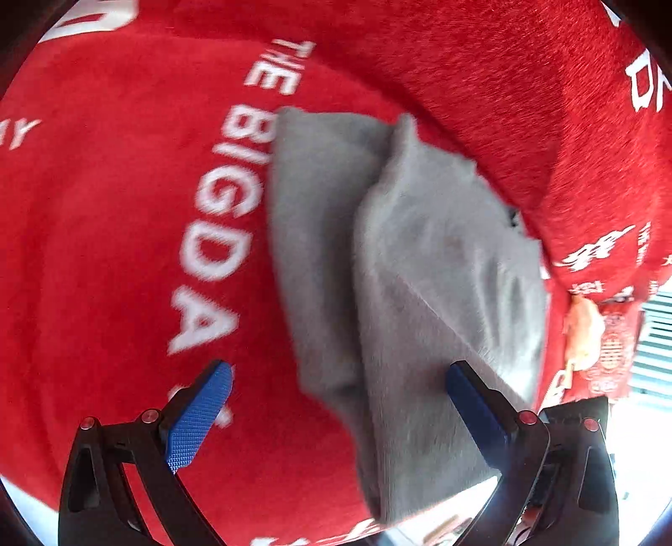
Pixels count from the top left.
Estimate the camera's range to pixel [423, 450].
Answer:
9.5 cm
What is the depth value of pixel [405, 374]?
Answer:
10.6 cm
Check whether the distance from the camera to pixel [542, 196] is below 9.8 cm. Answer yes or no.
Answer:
no
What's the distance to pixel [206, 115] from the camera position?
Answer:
9.8 cm
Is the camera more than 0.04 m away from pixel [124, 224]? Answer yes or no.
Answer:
yes
